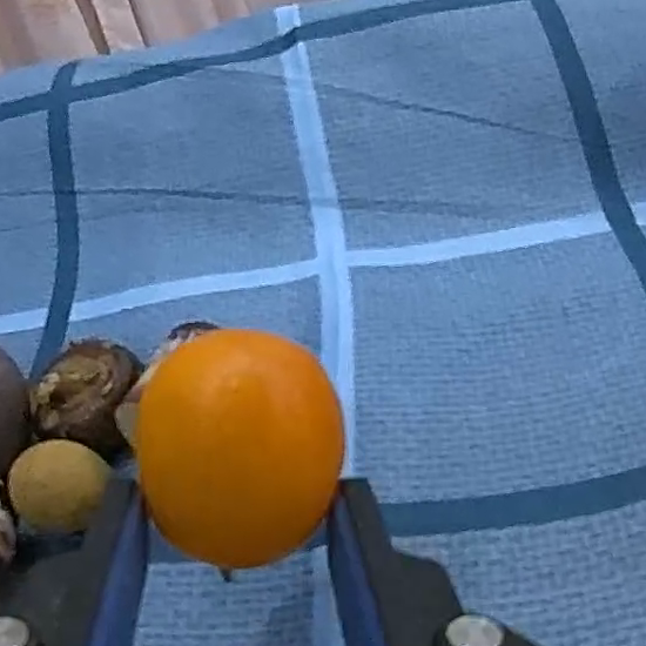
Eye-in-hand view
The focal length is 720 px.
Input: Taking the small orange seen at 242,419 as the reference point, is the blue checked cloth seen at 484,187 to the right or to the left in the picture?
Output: Right
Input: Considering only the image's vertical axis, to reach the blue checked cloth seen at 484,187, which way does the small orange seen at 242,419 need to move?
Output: Up
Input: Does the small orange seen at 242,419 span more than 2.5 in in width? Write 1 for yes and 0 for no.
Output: 0
